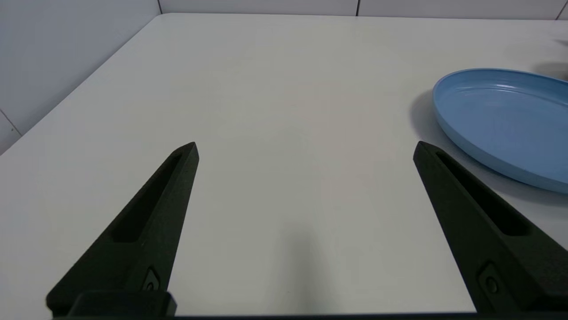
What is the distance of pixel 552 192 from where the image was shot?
236 millimetres

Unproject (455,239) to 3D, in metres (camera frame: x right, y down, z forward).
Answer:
(0.054, 0.025, 0.092)

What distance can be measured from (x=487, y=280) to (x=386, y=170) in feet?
0.59

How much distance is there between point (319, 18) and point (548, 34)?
0.42 m

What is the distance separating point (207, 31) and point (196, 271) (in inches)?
18.12

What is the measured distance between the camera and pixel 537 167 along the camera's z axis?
0.25 meters

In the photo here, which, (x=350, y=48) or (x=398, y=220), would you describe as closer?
(x=398, y=220)

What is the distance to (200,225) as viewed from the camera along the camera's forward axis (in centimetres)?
21.0

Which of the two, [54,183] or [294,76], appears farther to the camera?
[294,76]

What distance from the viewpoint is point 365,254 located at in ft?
0.63

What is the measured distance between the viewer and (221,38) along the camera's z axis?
48.5cm

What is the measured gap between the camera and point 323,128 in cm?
29.9

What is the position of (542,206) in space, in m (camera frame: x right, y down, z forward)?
(0.202, 0.034, 0.225)

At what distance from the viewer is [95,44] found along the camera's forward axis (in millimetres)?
401

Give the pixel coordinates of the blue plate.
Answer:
[501,120]

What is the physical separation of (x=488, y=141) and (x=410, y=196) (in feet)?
0.40

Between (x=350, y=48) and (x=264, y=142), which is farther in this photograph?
(x=350, y=48)

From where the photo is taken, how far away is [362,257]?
0.19m
